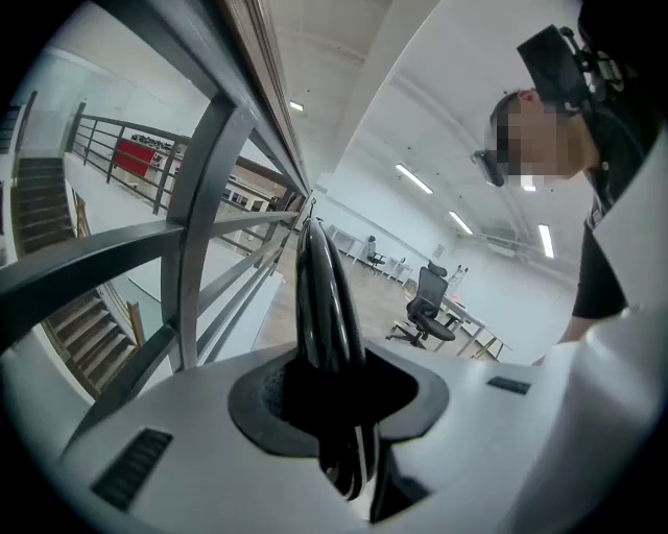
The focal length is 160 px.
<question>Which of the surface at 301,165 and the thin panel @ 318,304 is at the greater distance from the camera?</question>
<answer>surface at 301,165</answer>
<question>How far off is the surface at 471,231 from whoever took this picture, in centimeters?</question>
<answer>418.5</answer>
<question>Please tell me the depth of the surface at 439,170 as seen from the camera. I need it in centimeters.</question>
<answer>324.3</answer>
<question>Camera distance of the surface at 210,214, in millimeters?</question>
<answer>169</answer>
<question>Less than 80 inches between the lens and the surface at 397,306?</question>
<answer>no</answer>
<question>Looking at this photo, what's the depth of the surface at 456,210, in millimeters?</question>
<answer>4451</answer>
